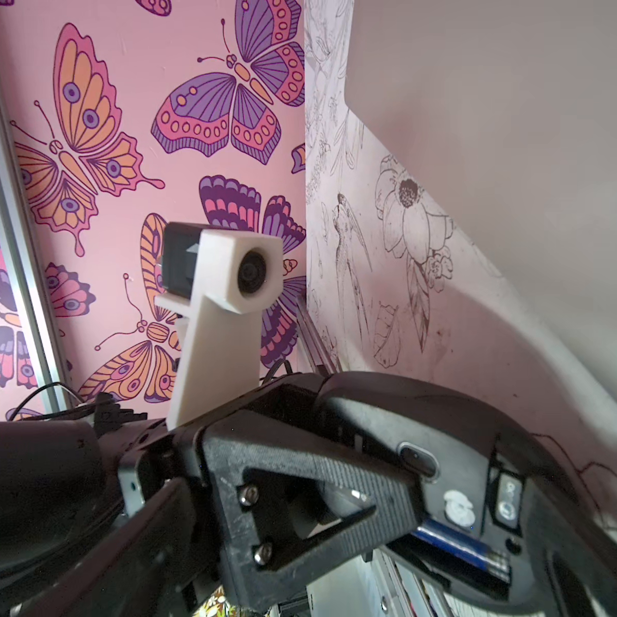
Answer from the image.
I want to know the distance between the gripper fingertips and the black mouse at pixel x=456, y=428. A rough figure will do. It's 4 cm.
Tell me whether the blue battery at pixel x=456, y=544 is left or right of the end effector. Right, no doubt.
